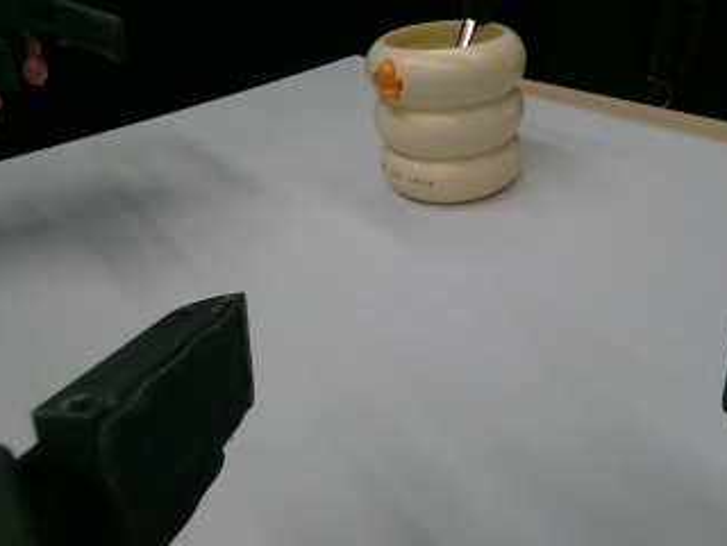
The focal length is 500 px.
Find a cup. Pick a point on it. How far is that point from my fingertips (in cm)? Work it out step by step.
Where the fingertips would meet: pixel (476, 301), depth ≈ 11.2 cm
Cup: pixel (450, 105), depth ≈ 29.3 cm
Ahead = object depth − fingertip depth = 29.3 − 11.2 = 18.1 cm
Right of the fingertips ≈ -0.1 cm
Down from the fingertips ≈ -10.6 cm
Distance = √(ahead² + right² + down²) = √(18.1² + (-0.1)² + (-10.6)²) = 21.0 cm
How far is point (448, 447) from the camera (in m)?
0.191
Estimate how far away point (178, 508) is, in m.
0.066
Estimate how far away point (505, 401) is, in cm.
20.6
